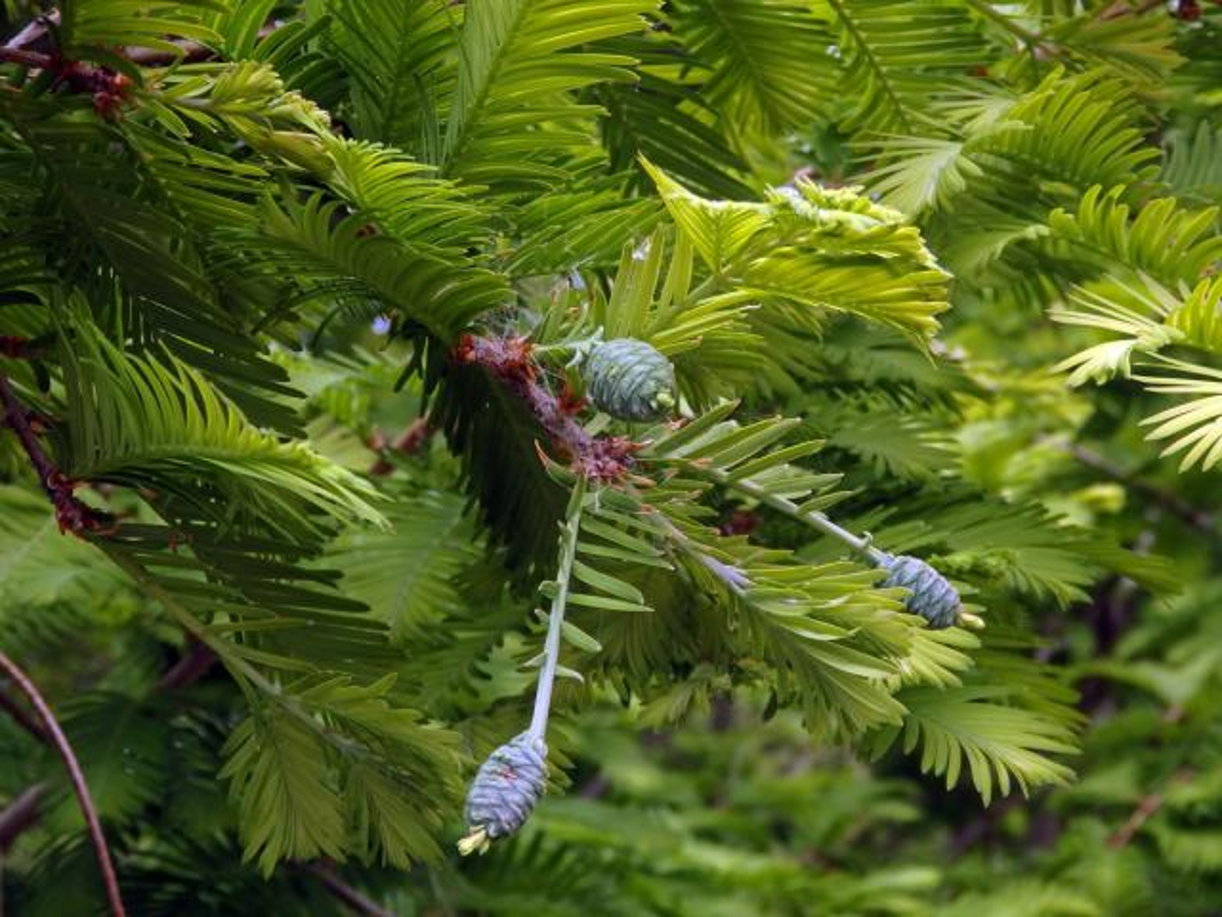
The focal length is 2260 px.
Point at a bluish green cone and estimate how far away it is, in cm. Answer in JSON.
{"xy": [505, 791], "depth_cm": 37.1}
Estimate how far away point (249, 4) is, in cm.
44.8
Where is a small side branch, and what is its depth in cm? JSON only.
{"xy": [548, 407], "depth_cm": 43.5}
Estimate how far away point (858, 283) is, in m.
0.41
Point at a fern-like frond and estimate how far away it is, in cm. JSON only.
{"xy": [191, 442], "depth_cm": 41.1}
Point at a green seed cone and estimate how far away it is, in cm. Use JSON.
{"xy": [631, 381], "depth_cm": 39.6}
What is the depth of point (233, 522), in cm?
46.0
